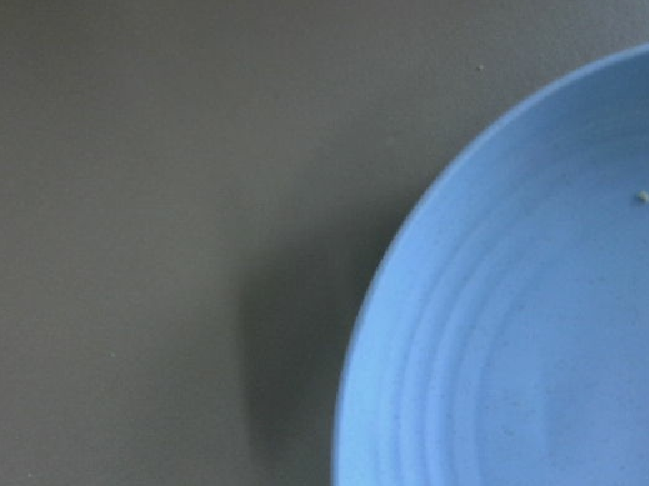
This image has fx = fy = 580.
1. Looking at this photo, what's the depth of point (231, 477)?
Approximately 18 cm.
2. Looking at this photo, what's the depth of point (534, 208)?
Approximately 17 cm.
3. Looking at this photo, what's the depth of point (475, 145)?
Approximately 16 cm.
4. Looking at this photo, what's the depth of point (502, 346)?
Approximately 18 cm.
5. Looking at this photo, what's the depth of point (630, 442)?
Approximately 18 cm.
6. Looking at this photo, what's the depth of point (89, 160)?
Approximately 17 cm.
7. I want to know how far point (51, 425) is from the camera.
Approximately 17 cm.
8. Can you measure point (89, 160) to point (630, 442)?
Approximately 19 cm.
